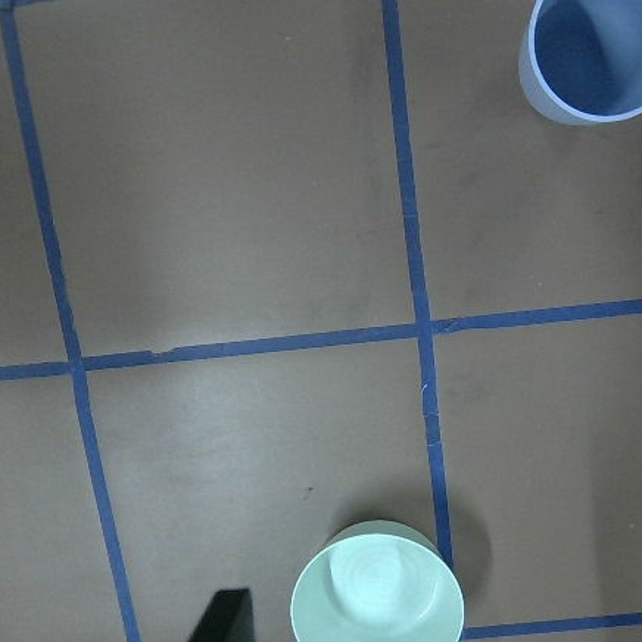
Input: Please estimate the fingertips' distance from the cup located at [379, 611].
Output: 14.8 in.
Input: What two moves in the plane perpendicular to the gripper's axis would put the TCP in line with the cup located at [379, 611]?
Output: Left: 1.3 in, down: 6.8 in.
